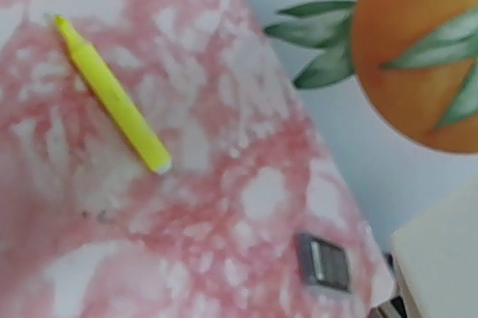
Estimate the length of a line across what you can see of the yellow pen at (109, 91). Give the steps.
Real size ≈ 12.2 cm
Endpoints: (56, 17), (166, 171)
Apparent size = √((166 - 56)² + (171 - 17)²) = 189 px
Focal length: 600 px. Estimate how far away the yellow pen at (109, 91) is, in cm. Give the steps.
Distance = focal length · real size / apparent size = 600 · 12.2 / 189 = 38.7 cm
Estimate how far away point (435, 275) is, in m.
0.07
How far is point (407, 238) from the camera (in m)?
0.08
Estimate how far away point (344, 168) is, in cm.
73.5
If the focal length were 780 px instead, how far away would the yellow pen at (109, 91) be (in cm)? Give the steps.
Distance = focal length · real size / apparent size = 780 · 12.2 / 189 = 50.3 cm
